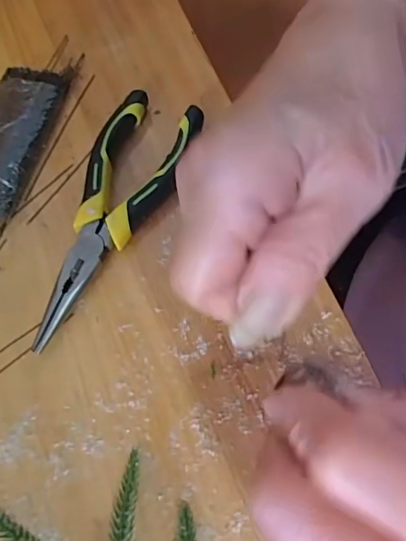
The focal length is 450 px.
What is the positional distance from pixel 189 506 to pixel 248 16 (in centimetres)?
42.3

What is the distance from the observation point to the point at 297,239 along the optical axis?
0.137 m

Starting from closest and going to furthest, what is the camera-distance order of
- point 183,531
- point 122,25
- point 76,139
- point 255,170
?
point 255,170 < point 183,531 < point 76,139 < point 122,25

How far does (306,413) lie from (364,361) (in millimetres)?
115

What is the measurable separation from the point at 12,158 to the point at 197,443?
0.187 metres

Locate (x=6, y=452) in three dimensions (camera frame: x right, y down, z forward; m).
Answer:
(-0.094, 0.087, 0.215)

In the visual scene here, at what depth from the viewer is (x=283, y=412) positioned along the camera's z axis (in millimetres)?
142

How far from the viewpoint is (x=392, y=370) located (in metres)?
0.281

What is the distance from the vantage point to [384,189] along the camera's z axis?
0.135 meters

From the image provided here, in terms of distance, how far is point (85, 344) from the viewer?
23.3cm

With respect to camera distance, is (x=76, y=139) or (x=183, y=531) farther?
(x=76, y=139)

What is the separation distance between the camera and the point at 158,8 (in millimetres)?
312

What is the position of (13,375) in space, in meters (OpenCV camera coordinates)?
(-0.097, 0.053, 0.228)

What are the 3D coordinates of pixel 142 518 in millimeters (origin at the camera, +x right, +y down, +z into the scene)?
(-27, 112, 206)

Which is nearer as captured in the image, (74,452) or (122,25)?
(74,452)

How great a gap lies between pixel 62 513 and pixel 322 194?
18.1cm

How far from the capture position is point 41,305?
9.47 inches

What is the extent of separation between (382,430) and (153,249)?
0.542 feet

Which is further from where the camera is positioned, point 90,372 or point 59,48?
point 59,48

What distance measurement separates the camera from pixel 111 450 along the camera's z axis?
8.48 inches

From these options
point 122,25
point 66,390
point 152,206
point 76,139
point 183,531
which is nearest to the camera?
point 183,531

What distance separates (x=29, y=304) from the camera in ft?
0.789

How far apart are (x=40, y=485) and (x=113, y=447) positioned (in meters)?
0.037
